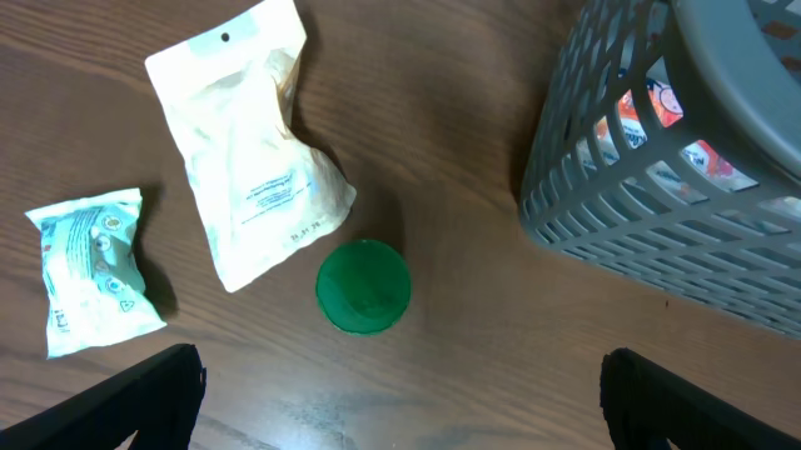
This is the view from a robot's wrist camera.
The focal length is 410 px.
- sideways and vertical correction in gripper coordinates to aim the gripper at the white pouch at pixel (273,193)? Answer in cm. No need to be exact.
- left by 10 centimetres, then down by 5 centimetres
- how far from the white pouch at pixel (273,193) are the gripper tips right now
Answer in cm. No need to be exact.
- 26 centimetres
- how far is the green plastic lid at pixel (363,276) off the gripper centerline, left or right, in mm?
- left by 26 millimetres
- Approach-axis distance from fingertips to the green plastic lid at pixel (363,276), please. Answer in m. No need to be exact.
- 0.16 metres
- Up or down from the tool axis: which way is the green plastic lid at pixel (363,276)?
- down
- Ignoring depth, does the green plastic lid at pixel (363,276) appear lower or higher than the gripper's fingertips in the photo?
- higher
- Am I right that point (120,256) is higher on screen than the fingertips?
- yes
